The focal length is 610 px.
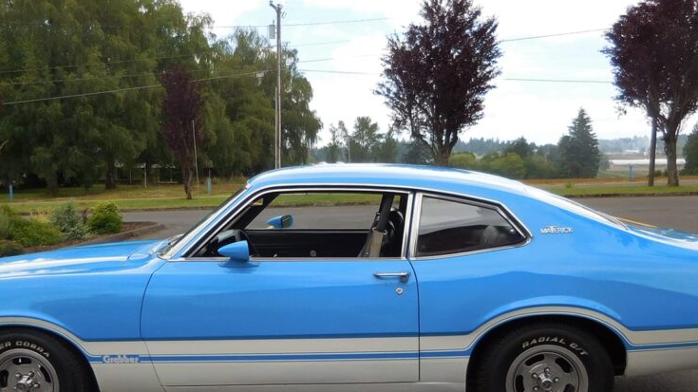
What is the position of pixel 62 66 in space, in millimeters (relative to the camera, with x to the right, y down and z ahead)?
(-18562, -8340, 39329)

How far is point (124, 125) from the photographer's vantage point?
41551 mm

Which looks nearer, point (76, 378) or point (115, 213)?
point (76, 378)

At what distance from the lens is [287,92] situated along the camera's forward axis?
53143 millimetres

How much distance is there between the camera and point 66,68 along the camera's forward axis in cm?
3930

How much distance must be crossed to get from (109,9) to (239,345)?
42.9 meters

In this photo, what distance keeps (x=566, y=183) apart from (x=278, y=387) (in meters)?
36.8

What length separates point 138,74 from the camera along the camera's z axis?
41131mm

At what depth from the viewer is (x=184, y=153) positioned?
101ft

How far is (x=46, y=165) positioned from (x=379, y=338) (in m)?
40.1

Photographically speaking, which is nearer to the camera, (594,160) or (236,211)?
(236,211)

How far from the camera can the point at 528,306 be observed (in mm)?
3211

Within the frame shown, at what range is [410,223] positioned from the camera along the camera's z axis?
3453 mm

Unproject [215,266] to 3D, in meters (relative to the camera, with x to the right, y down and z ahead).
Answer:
(-0.74, 0.39, 3.34)

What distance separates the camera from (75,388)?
10.8ft

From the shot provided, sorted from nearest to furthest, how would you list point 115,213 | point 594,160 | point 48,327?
point 48,327 → point 115,213 → point 594,160

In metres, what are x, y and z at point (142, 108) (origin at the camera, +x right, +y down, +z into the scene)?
(-13.94, -5.89, 41.14)

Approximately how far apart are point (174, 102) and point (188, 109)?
79cm

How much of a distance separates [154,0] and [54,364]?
4732 cm

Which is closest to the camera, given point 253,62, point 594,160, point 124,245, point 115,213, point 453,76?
point 124,245

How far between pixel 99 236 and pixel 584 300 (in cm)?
1184

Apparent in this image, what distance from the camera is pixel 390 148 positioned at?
4271 centimetres
